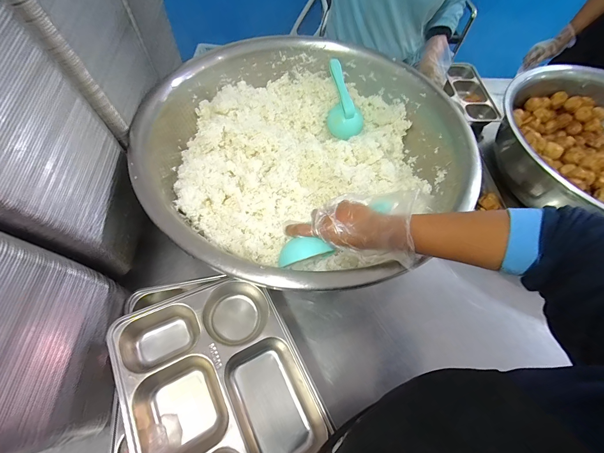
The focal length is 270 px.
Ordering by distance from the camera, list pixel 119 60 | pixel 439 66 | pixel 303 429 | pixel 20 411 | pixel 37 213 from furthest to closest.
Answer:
pixel 439 66
pixel 119 60
pixel 303 429
pixel 37 213
pixel 20 411

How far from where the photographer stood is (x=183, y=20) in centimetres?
81.4

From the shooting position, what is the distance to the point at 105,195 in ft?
1.525

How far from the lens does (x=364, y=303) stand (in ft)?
1.894

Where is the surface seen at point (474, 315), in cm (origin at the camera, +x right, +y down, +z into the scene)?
(35.4, 18.3, 56.3)

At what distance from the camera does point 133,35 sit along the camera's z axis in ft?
1.771

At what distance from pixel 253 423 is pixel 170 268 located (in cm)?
39.9

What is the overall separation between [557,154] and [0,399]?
1134 millimetres

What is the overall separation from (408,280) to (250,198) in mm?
379

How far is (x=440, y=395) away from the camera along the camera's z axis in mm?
253

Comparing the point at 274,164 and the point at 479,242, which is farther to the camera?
the point at 274,164

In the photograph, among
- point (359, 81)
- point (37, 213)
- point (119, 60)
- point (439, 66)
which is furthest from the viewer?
point (439, 66)

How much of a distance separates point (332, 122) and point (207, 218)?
0.433m

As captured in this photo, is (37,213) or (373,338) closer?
(37,213)

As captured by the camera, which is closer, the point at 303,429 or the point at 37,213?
the point at 37,213

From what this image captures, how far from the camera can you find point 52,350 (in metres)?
0.328

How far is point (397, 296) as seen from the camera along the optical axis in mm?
580

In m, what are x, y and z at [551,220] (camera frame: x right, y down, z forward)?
(0.280, -0.007, 0.307)

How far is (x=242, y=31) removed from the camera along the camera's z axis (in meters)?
0.884

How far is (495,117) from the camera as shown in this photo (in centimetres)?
83.6

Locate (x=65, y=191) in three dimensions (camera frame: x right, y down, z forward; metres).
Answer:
(-0.327, -0.049, 0.377)

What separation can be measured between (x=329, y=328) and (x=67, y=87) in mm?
574

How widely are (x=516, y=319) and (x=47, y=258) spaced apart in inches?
31.22
